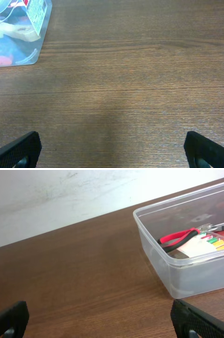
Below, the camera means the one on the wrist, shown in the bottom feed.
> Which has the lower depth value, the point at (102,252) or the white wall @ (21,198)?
I'd say the point at (102,252).
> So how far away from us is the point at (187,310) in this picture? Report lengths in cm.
Looks like 8 centimeters.
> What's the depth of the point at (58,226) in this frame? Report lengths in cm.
It's 61 centimeters away.
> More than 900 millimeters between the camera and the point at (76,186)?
nope
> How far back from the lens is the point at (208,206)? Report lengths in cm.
The point at (208,206) sits about 35 centimeters away.
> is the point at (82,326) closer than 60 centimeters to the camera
yep
